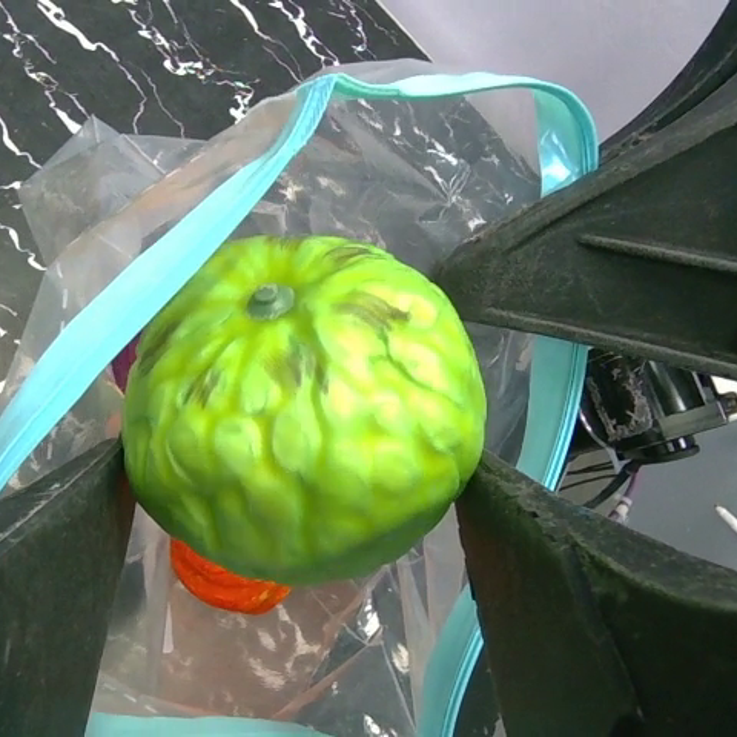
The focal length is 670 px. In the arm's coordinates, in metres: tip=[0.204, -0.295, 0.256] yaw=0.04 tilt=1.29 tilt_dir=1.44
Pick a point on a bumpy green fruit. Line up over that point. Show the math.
Bumpy green fruit: at (304, 407)
Spot straight below the gripper: (292, 458)
Error right in the image ≈ -0.020 m
Error up in the image ≈ -0.003 m
Image right, in the arm's axes = (cos(yaw), sin(yaw)) = (cos(0.04), sin(0.04)) = (0.999, 0.040)
Image up, in the arm's axes = (-sin(yaw), cos(yaw)) = (-0.040, 0.999)
Move = error right · image right + error up · image up = -0.020 · (0.999, 0.040) + (-0.003) · (-0.040, 0.999) = (-0.020, -0.004) m
Target = tip + move = (0.204, -0.295) + (-0.020, -0.004) = (0.184, -0.299) m
Length of the move = √((-0.020)² + (-0.004)²) = 0.02040 m
Lined up before the move (within 0.02 m)? 0.02040 ≥ 0.02, so no
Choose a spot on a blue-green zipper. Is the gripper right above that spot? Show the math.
Blue-green zipper: at (154, 269)
Spot straight below the gripper: (292, 458)
Error right in the image ≈ -0.042 m
Error up in the image ≈ 0.025 m
Image right, in the arm's axes = (cos(yaw), sin(yaw)) = (cos(0.04), sin(0.04)) = (0.999, 0.040)
Image up, in the arm's axes = (-sin(yaw), cos(yaw)) = (-0.040, 0.999)
Move = error right · image right + error up · image up = -0.042 · (0.999, 0.040) + 0.025 · (-0.040, 0.999) = (-0.043, 0.023) m
Target = tip + move = (0.204, -0.295) + (-0.043, 0.023) = (0.161, -0.272) m
Length of the move = √((-0.043)² + 0.023²) = 0.049 m
Lined up (within 0.02 m)? 0.049 ≥ 0.02, so no
